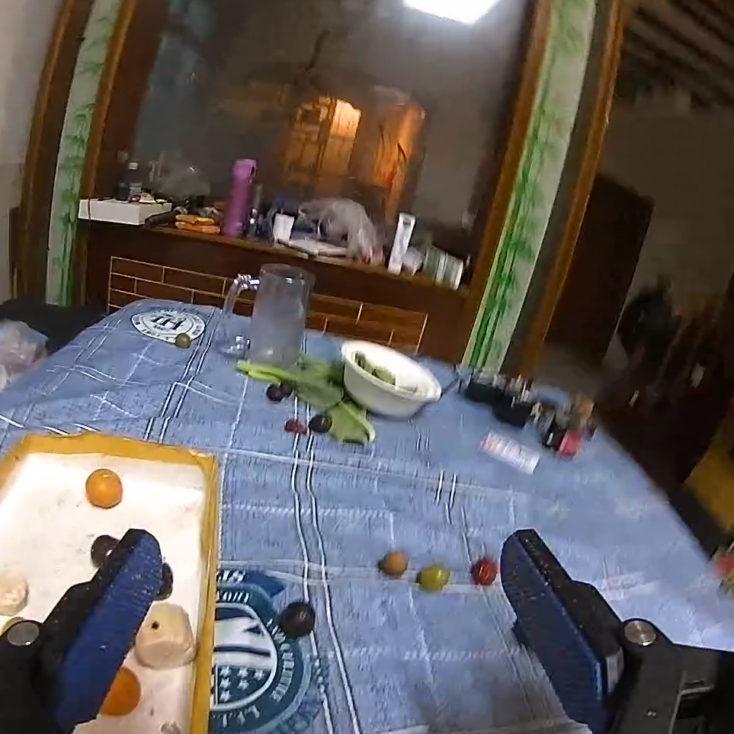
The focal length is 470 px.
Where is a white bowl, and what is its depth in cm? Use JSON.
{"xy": [365, 390], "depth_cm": 60.7}
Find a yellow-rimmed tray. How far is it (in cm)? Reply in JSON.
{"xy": [30, 521], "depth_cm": 31.1}
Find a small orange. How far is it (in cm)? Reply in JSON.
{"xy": [124, 693], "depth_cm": 20.0}
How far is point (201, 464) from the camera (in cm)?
39.3
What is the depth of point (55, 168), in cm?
125.6
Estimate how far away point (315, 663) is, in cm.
27.9
